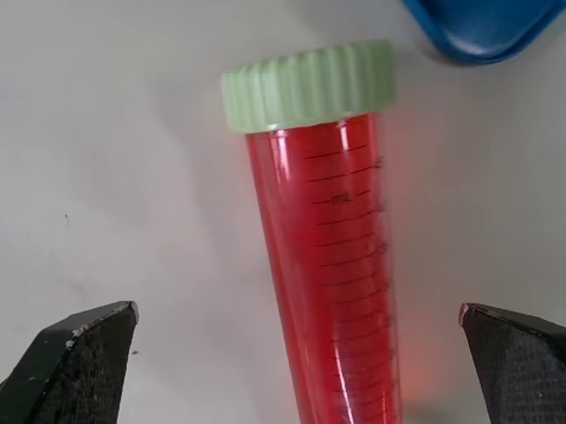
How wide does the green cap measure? 0.013 metres
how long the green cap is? 0.035 metres
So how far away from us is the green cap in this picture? 0.086 metres
